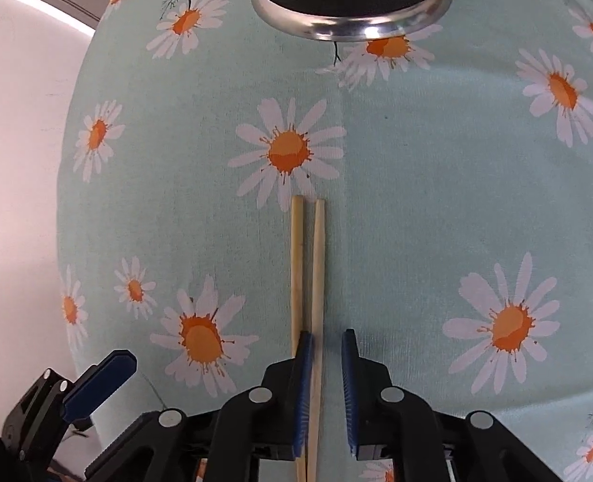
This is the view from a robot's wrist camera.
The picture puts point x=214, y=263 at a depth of 5.5 in.
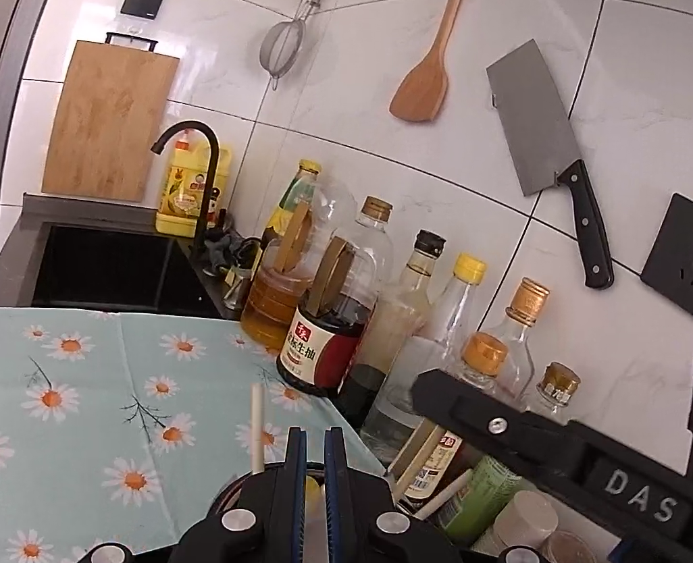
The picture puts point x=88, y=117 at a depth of 29.8 in.
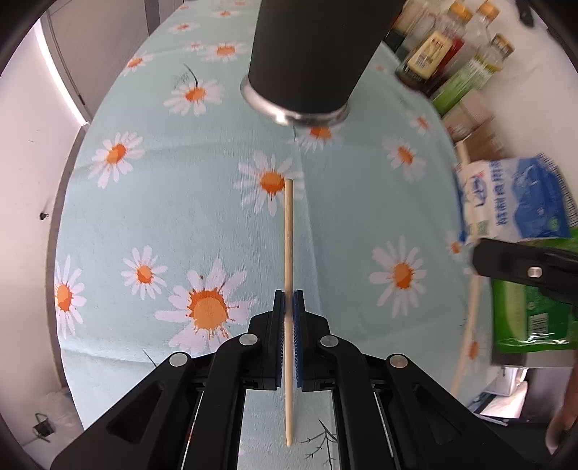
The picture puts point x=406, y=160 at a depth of 8.3 in.
